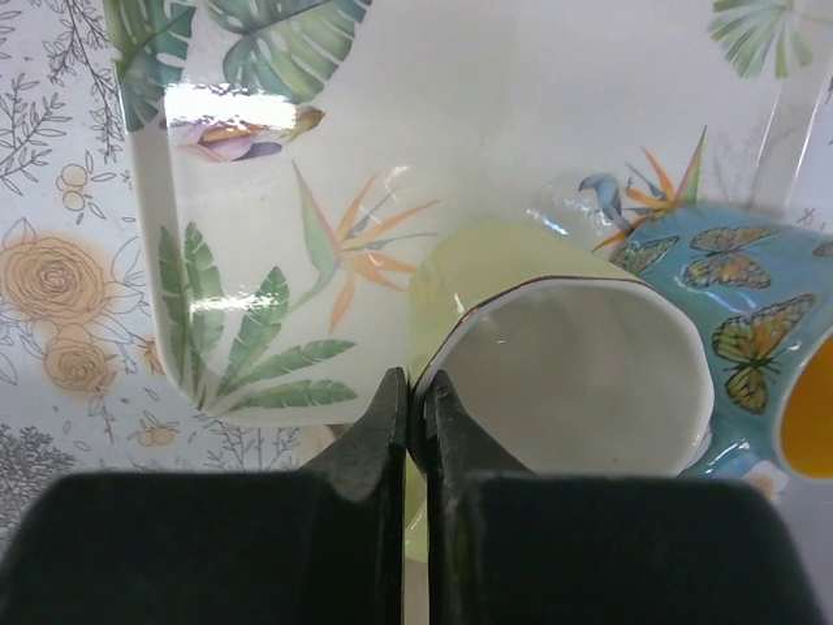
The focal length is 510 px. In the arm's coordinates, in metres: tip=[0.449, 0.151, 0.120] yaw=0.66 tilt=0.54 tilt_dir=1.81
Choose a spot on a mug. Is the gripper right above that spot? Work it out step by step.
Mug: at (750, 276)
Spot straight below the gripper: (366, 280)
Gap right in the picture ~ 0.133 m
Gap up in the picture ~ 0.016 m
Picture right, in the arm's axes = (cos(yaw), sin(yaw)) = (cos(0.66), sin(0.66)) = (0.790, 0.613)
Picture up, in the arm's axes = (-sin(yaw), cos(yaw)) = (-0.613, 0.790)
Move = gap right * picture right + gap up * picture up = 0.133 * (0.790, 0.613) + 0.016 * (-0.613, 0.790) = (0.095, 0.094) m
Target = tip + move = (0.449, 0.151) + (0.095, 0.094) = (0.544, 0.245) m
Length of the move = sqrt(0.095**2 + 0.094**2) = 0.134 m
Lined up (within 0.02 m)? 0.134 >= 0.02, so no
